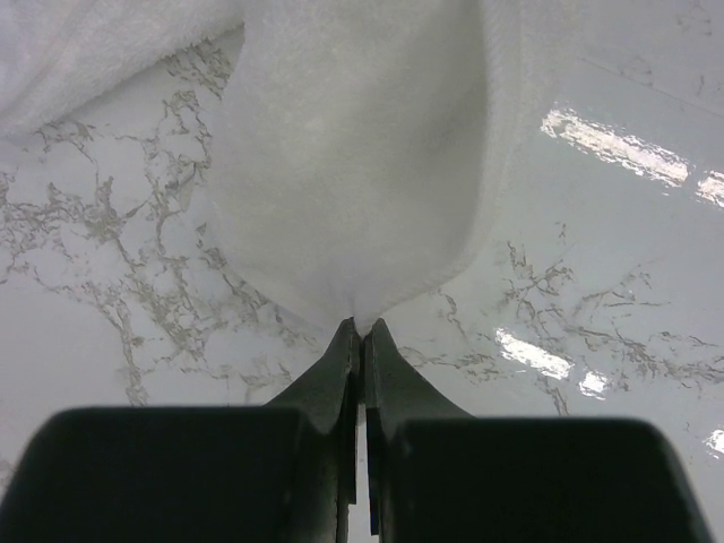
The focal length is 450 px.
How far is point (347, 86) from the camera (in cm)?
16.4
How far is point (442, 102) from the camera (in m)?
0.166
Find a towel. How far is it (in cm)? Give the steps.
Position in the image: (376, 119)
Endpoints: (212, 166), (515, 166)
Size in the image = 515 - 212 = 303 px
True size ≈ 12.4 cm
Distance = focal length × true size / size in the image = 450 × 12.4 / 303 = 18.4 cm
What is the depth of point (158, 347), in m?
0.228
